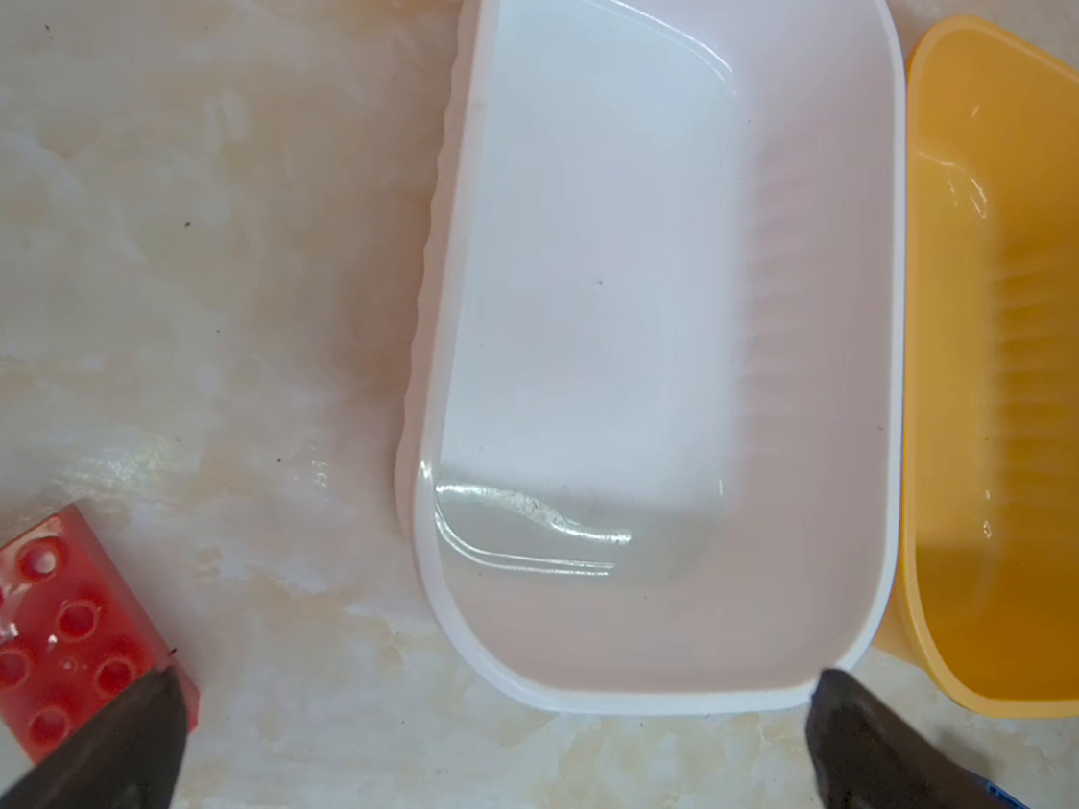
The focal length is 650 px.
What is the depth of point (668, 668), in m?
0.187
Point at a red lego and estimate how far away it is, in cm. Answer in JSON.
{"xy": [43, 622], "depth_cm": 15.9}
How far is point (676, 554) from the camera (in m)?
0.250
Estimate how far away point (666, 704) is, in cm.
16.8
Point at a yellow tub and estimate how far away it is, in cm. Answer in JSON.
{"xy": [1029, 614], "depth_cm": 29.3}
